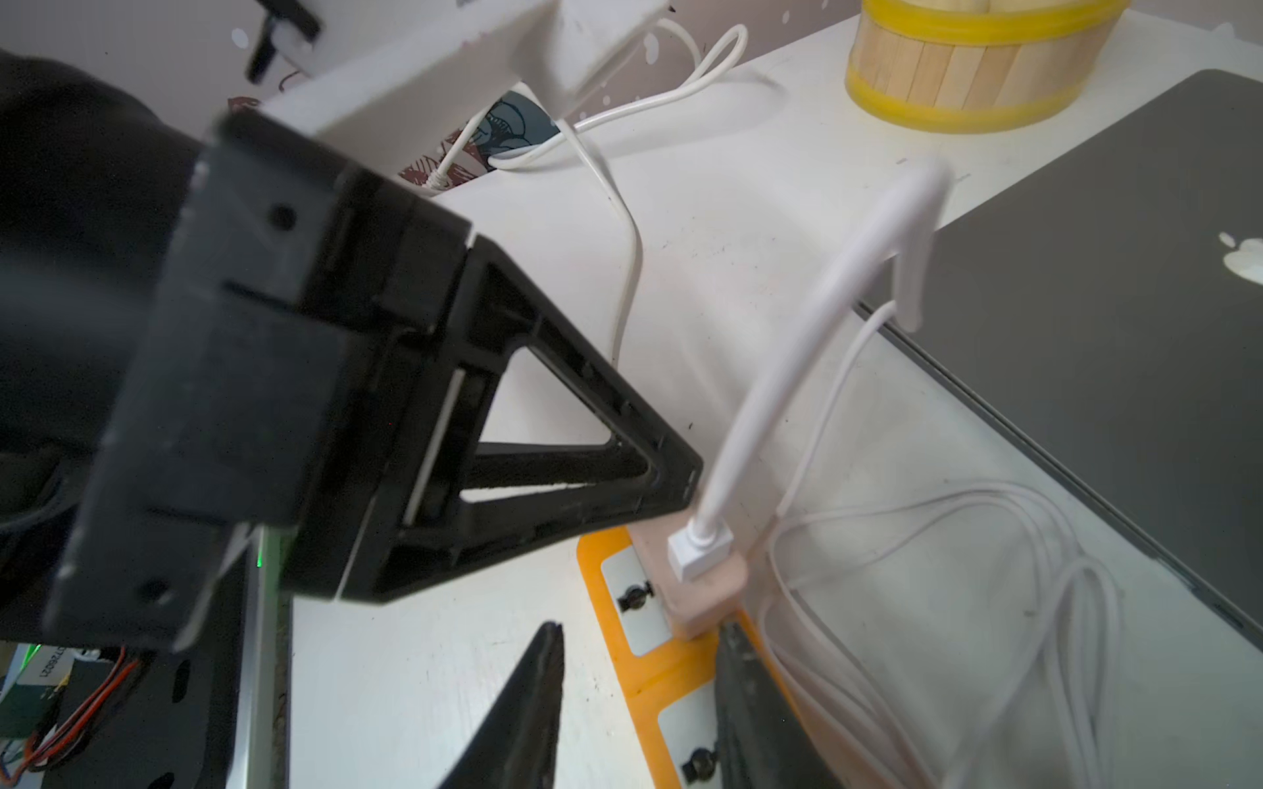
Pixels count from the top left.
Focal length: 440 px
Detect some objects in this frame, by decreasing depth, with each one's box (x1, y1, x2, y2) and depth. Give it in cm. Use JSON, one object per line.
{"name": "wooden basket", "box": [846, 0, 1129, 133], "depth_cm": 30.3}
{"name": "white cable", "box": [756, 304, 1121, 789], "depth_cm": 15.9}
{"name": "orange power strip", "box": [578, 527, 761, 789], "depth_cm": 14.6}

